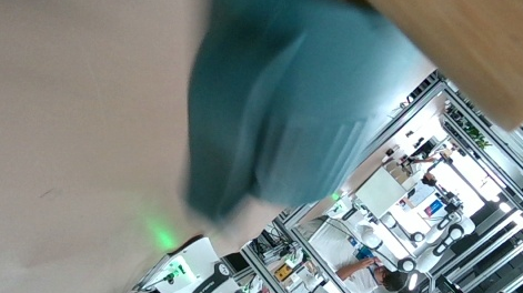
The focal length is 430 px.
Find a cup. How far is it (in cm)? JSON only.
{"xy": [292, 93], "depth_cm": 11.5}
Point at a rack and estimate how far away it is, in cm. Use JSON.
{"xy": [470, 4], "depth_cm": 7.6}
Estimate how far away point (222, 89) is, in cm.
12.1
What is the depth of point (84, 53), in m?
0.39
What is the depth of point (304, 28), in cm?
10.3
